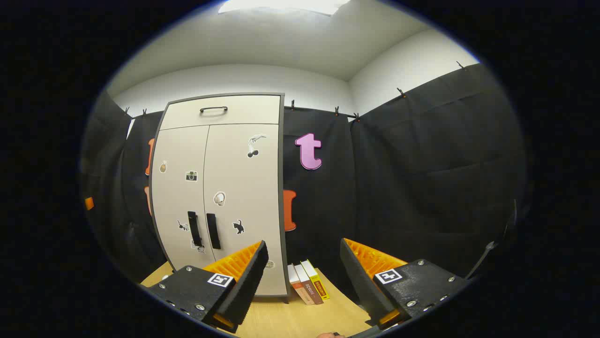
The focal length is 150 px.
Identify the one closer to the camera: pixel column 296, row 221 or the shoe cabinet at column 221, row 187.
Answer:
The shoe cabinet at column 221, row 187
depth from camera for pixel column 181, row 171
Answer:
Approx. 42.0 centimeters
Range to pixel column 401, row 118?
Answer:
Approx. 72.9 centimeters
Let me know the depth of pixel column 255, row 106.
Answer:
Approx. 51.8 centimeters
